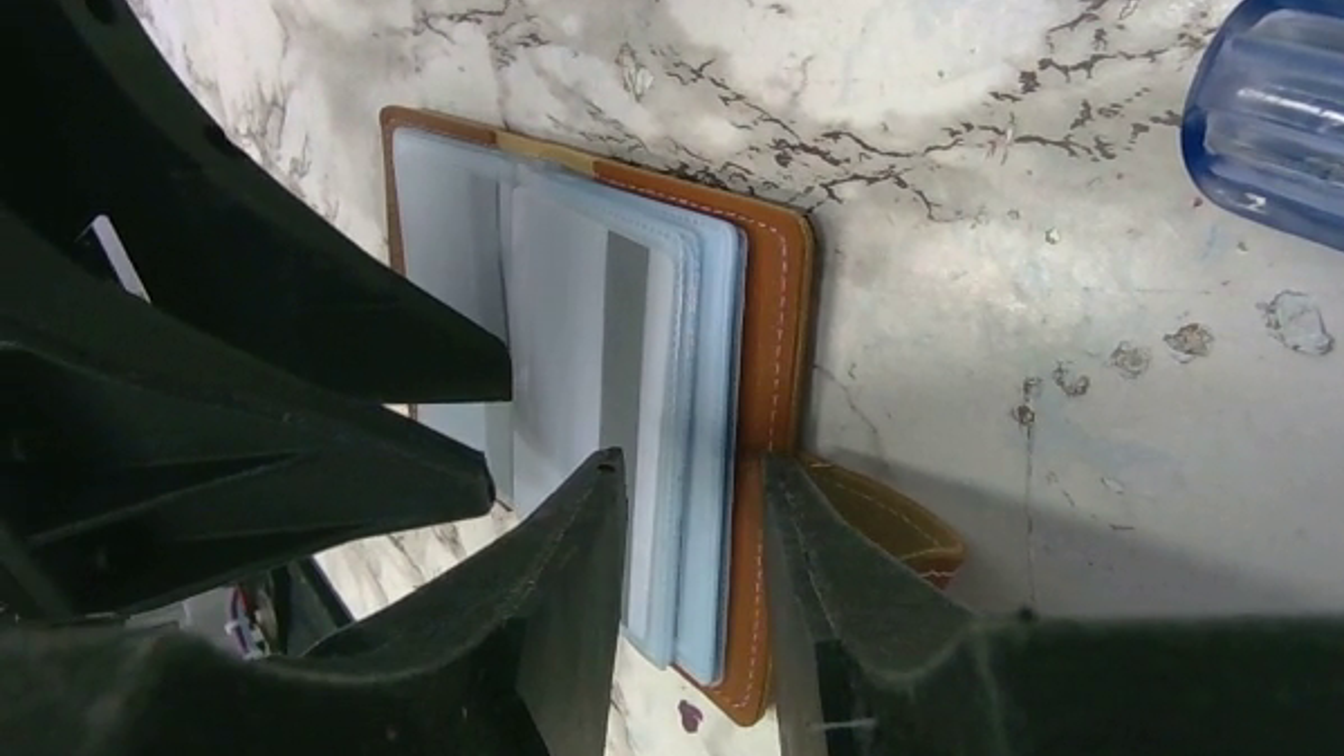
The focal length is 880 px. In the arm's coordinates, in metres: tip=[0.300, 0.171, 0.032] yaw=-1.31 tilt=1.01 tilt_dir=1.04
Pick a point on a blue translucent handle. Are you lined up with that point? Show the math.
Blue translucent handle: pixel (1309, 124)
Where the gripper would land if it went straight down: (723, 461)
Offset right in the picture ≈ 0.087 m
Offset up in the picture ≈ 0.053 m
Picture right, in the arm's axes = (cos(yaw), sin(yaw)) = (cos(-1.31), sin(-1.31)) = (0.258, -0.966)
Picture up, in the arm's axes = (-sin(yaw), cos(yaw)) = (0.966, 0.258)
Move = offset right * picture right + offset up * picture up = 0.087 * (0.258, -0.966) + 0.053 * (0.966, 0.258) = (0.074, -0.070) m
New position = tip + move = (0.300, 0.171) + (0.074, -0.070) = (0.374, 0.101) m
Length of the move = sqrt(0.074^2 + (-0.070)^2) = 0.102 m
Lined up (within 0.02 m)? 0.102 >= 0.02, so no
